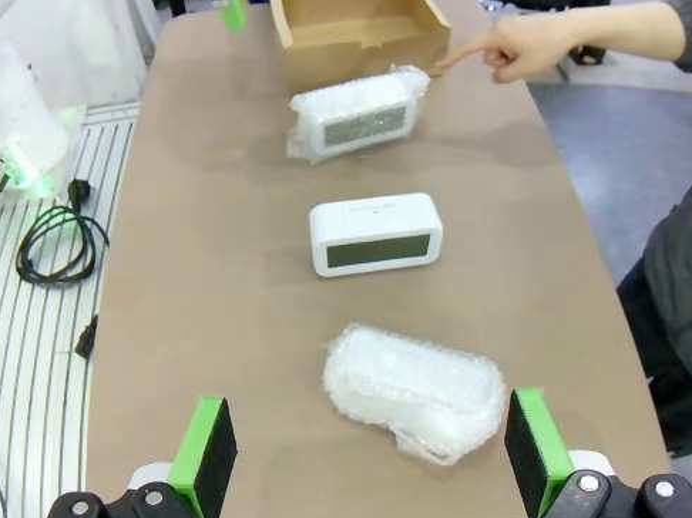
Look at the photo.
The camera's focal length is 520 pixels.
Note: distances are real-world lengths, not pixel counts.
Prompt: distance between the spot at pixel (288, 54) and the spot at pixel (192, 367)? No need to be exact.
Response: 0.43 m.

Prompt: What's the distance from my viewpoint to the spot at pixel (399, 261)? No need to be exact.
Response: 0.56 m.

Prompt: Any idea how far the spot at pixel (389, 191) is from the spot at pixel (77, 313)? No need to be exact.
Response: 0.48 m.

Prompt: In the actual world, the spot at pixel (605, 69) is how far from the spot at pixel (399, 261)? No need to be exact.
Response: 2.33 m.

